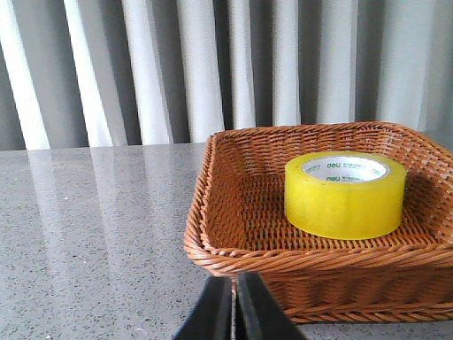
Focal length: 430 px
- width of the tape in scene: 108 millimeters.
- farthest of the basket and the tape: The tape.
